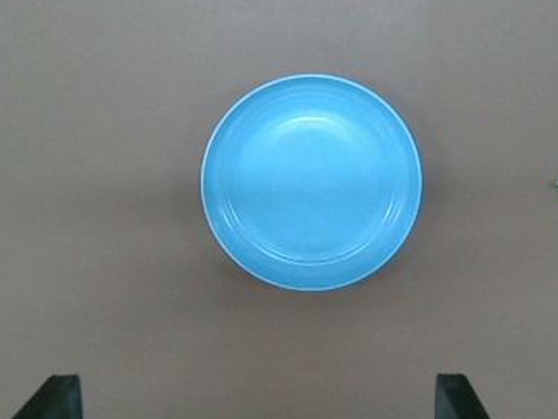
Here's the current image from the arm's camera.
Q: For the blue plate at <311, 181>, give the up-or-down offset from the gripper's boresight in the wrist image. Reply in plain English.
A: Around 9 millimetres up, I think.
Q: Is the blue plate at <311, 181> left or right of the gripper, and by how much? Reply in plain English.
A: 22 millimetres to the right, more or less.
Q: What's the approach distance from the fingertips to the blue plate at <311, 181>? Reply in plain English.
A: Close to 393 millimetres.
